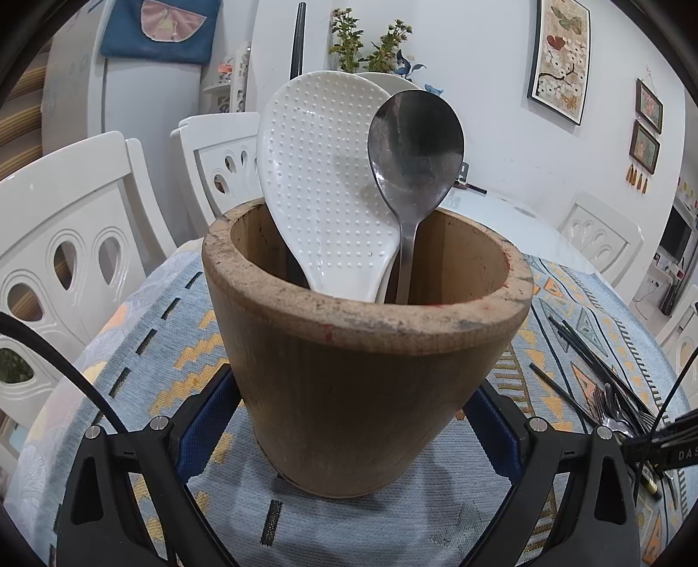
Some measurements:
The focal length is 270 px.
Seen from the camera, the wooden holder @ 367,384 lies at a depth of 4.3 cm.
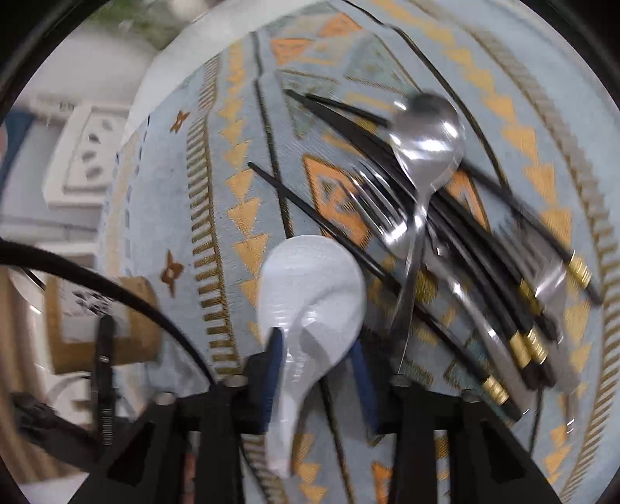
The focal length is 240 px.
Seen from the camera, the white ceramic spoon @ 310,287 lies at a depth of 12.2 cm.
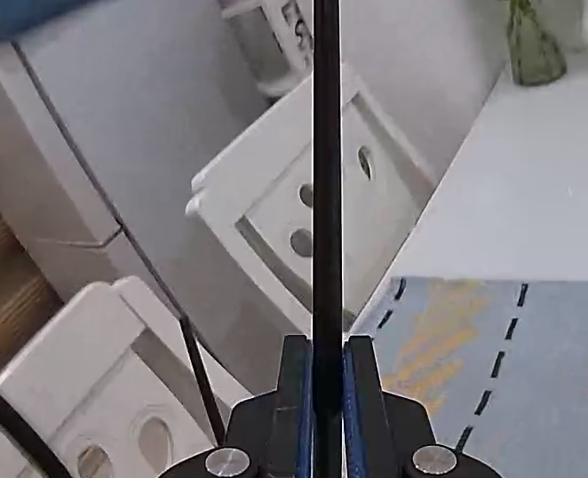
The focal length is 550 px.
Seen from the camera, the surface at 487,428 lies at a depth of 35.6 cm.
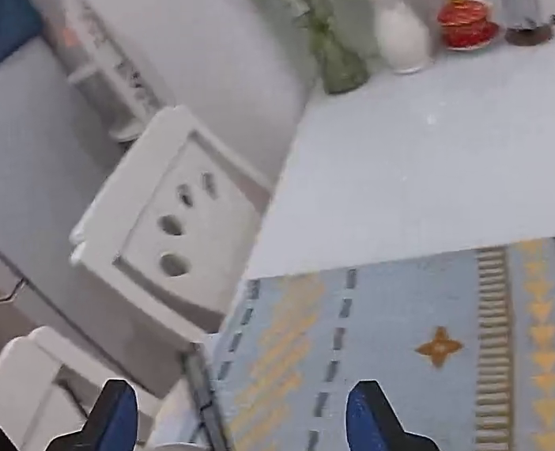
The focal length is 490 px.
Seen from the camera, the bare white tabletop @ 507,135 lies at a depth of 57.7 cm.
